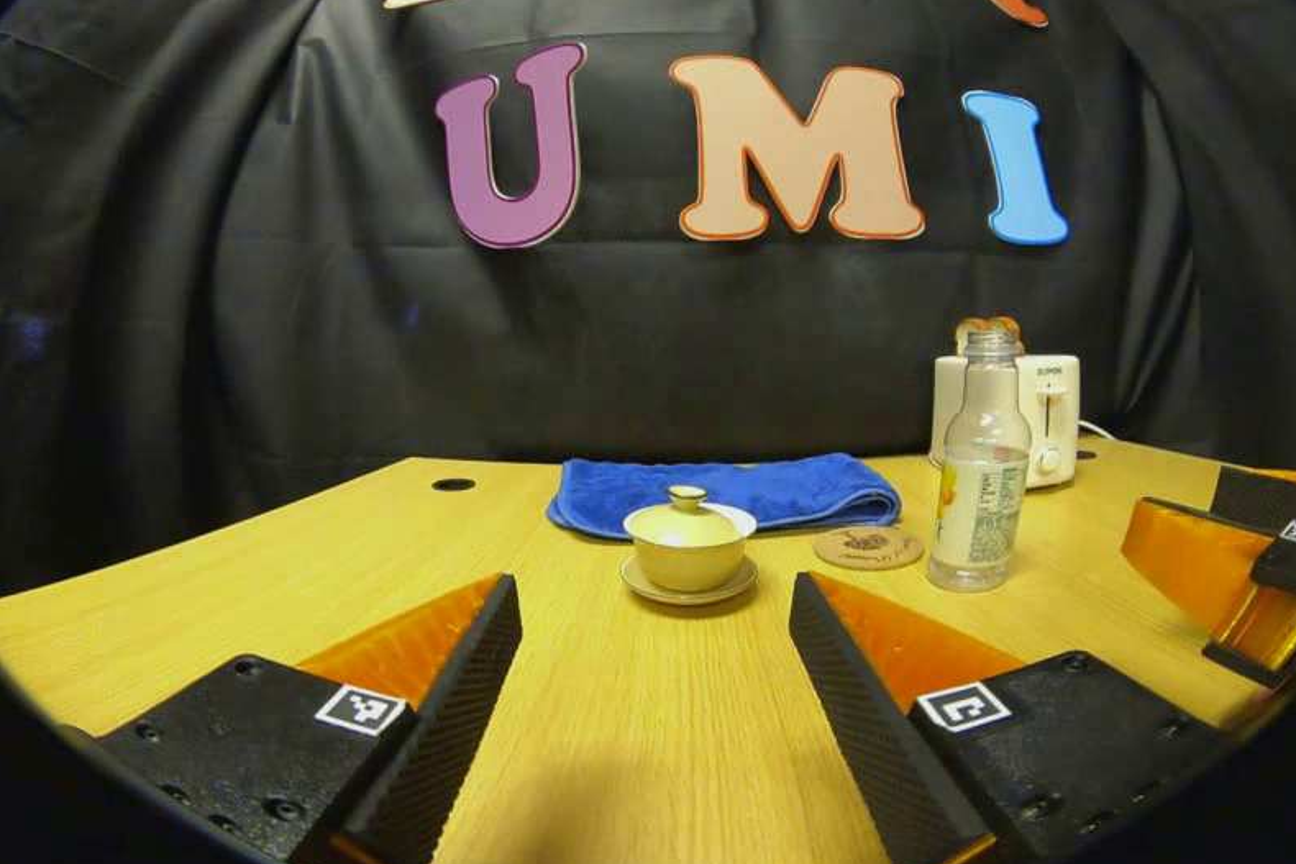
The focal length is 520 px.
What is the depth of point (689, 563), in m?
0.28
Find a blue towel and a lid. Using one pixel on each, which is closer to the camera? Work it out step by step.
Blue towel: pixel (811, 492), depth ~ 46.6 cm
Lid: pixel (679, 525), depth ~ 29.5 cm
Comparison: 29.5 < 46.6
Closer to the camera: lid
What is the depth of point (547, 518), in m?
0.47
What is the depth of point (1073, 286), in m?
0.63
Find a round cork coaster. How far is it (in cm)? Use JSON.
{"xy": [862, 546], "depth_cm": 36.5}
